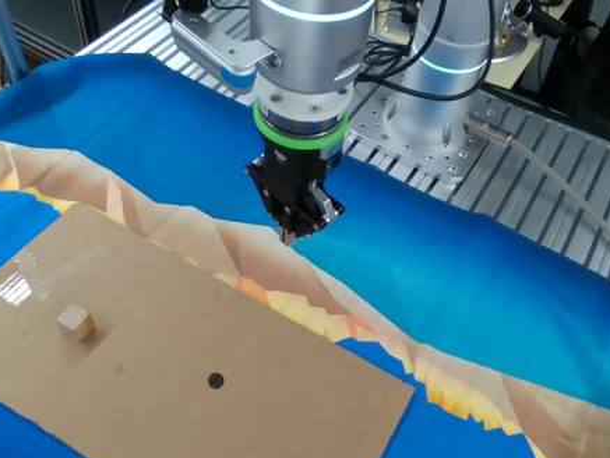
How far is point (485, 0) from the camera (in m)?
0.92
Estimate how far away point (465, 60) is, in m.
1.00
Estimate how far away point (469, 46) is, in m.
0.98
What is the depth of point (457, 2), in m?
0.93
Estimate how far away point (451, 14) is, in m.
0.95
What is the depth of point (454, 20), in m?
0.95
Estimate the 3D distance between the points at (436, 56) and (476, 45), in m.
0.06
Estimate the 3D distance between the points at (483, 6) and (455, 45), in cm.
7.2
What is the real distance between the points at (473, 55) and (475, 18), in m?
0.07
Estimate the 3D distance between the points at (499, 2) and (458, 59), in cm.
10.3
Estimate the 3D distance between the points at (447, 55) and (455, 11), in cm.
7.2
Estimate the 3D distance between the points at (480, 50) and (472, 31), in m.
0.05
